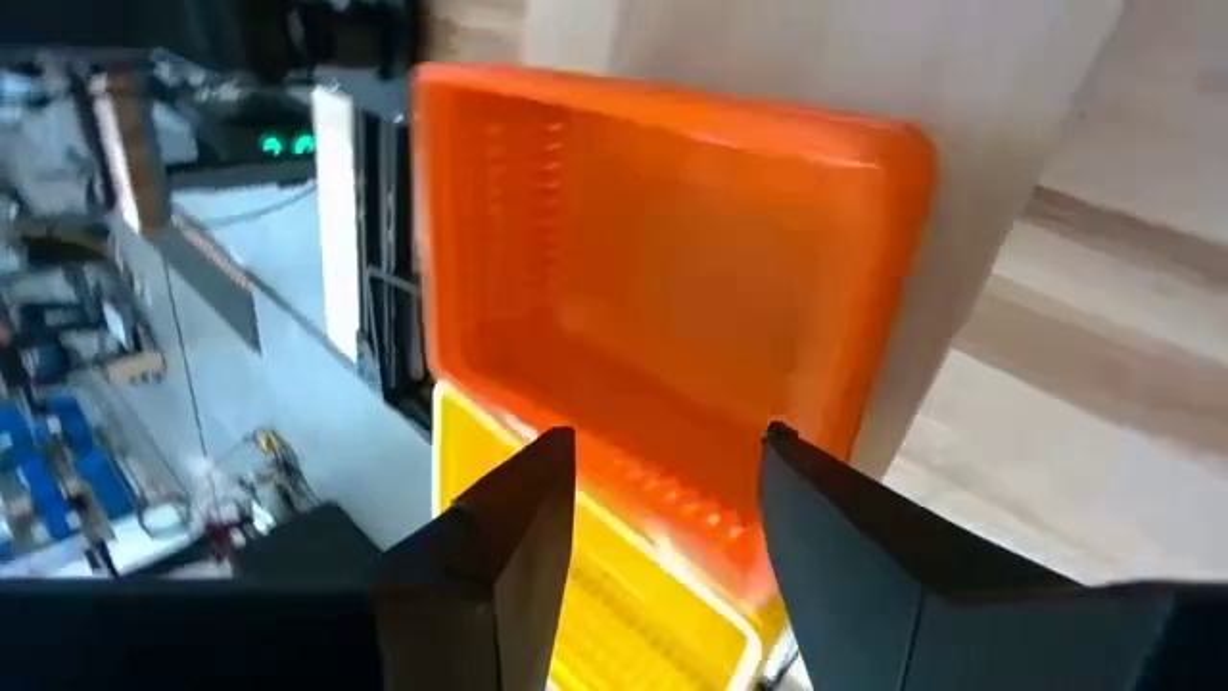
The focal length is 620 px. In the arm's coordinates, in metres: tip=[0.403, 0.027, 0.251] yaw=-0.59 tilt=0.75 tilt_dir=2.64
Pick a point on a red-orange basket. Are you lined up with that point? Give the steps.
Red-orange basket: pixel (653, 269)
Where the gripper would land if it went straight down: (907, 304)
Gap right in the image ~ -0.087 m
Gap up in the image ~ -0.003 m
Image right, in the arm's axes = (cos(yaw), sin(yaw)) = (cos(-0.59), sin(-0.59)) = (0.831, -0.556)
Image up, in the arm's axes = (-sin(yaw), cos(yaw)) = (0.556, 0.831)
Move = gap right * image right + gap up * image up = -0.087 * (0.831, -0.556) + (-0.003) * (0.556, 0.831) = (-0.074, 0.046) m
Goal = tip + move = (0.403, 0.027) + (-0.074, 0.046) = (0.329, 0.073) m
Distance to move = sqrt((-0.074)**2 + 0.046**2) = 0.087 m
Lined up (within 0.02 m)? 0.087 >= 0.02, so no
